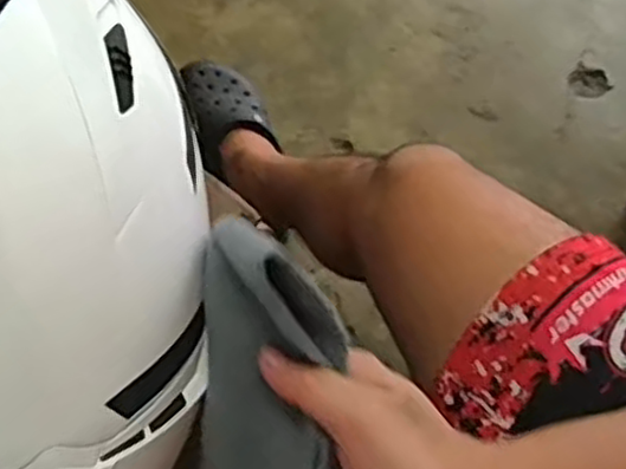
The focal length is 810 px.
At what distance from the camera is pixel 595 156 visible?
3.894 ft

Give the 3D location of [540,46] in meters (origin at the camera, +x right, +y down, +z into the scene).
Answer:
(0.344, -0.289, 1.269)

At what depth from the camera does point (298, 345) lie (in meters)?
0.386

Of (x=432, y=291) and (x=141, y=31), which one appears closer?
(x=141, y=31)

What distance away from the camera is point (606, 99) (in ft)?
4.044

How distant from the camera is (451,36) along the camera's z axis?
1.255 m

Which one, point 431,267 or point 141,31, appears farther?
point 431,267

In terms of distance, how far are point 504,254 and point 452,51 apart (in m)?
0.722

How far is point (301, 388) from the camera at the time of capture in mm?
383

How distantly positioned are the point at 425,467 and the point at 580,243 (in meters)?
0.274

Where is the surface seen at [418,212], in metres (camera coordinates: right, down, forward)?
(0.080, -0.018, 0.634)

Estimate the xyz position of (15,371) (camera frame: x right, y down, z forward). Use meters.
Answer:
(-0.120, 0.055, 0.320)

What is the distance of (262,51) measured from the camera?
1.214 meters

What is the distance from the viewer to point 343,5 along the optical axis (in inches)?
49.77

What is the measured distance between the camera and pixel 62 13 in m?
0.340

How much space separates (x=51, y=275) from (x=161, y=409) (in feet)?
0.326

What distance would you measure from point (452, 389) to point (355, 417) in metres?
0.220

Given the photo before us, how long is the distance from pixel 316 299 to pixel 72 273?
4.40 inches

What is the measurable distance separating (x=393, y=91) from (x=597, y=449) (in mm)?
877

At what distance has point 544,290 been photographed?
558 millimetres
